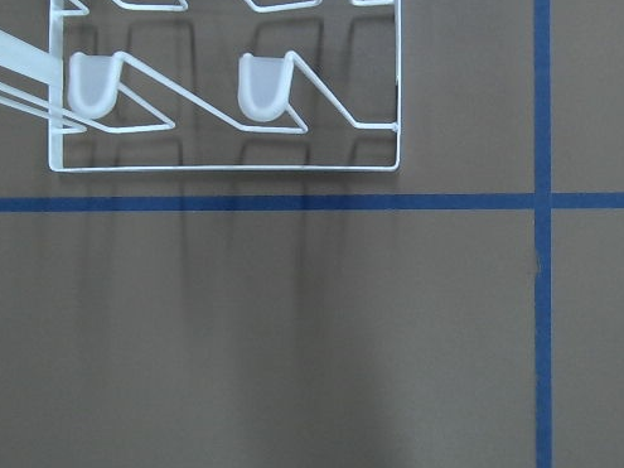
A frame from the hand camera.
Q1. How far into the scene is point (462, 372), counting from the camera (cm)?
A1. Its depth is about 36.4 cm.

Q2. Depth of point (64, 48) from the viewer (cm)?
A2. Roughly 39.2 cm.

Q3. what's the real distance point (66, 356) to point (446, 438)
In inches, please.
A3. ~10.1 in

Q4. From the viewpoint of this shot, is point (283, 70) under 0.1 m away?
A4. no

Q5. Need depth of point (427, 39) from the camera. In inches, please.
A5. Roughly 14.1 in.

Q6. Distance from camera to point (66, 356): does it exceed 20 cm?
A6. yes

